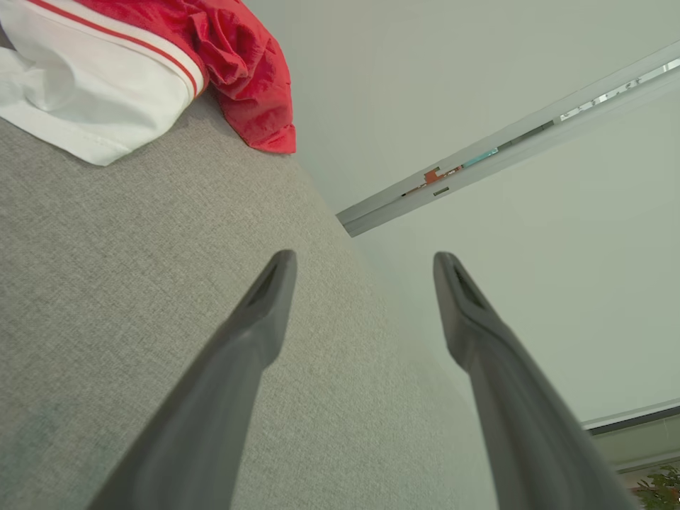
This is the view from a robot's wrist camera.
(1) how far apart the spot at (52, 49) and the spot at (382, 348)
[cm]
Solution: 39.0cm
(2) how far apart the spot at (679, 92) and the spot at (16, 321)
[cm]
Solution: 93.9cm
(3) how far apart the spot at (335, 256) and the spot at (220, 208)
[cm]
Solution: 17.6cm
(4) Please identify which of the spot at (679, 92) and the spot at (335, 256) is nearest the camera.
Solution: The spot at (335, 256)
